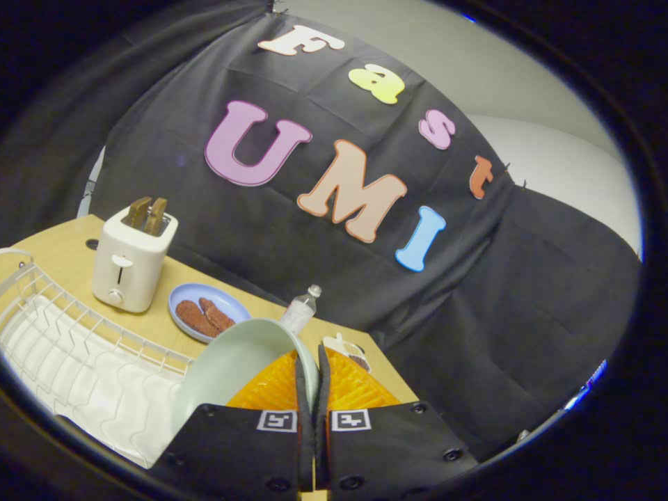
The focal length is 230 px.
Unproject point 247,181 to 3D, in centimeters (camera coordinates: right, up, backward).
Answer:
(-29.0, 27.2, -70.7)

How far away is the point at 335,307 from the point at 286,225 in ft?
1.46

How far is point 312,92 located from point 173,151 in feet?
1.89

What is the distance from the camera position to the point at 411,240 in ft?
3.24

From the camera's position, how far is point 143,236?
0.978 feet

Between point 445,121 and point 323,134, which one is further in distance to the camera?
point 445,121

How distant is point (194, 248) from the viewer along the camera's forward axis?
710mm

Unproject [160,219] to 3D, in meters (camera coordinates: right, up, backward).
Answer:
(-0.368, 0.082, -0.381)

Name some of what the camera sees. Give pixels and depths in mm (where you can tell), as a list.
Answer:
- orange basket (344, 389): 84 mm
- wooden table (65, 257)
- white wire dish rack (72, 348)
- pale green plate (236, 369)

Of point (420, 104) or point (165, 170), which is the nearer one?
point (165, 170)

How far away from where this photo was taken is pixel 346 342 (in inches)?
27.67

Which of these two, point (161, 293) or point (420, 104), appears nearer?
point (161, 293)

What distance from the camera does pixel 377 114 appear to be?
78.4 centimetres

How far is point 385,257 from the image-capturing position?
0.96 meters

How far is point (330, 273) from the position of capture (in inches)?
35.34

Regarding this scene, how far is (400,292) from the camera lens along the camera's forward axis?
1.01m

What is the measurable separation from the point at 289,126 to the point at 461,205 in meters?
0.94

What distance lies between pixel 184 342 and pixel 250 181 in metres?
0.60
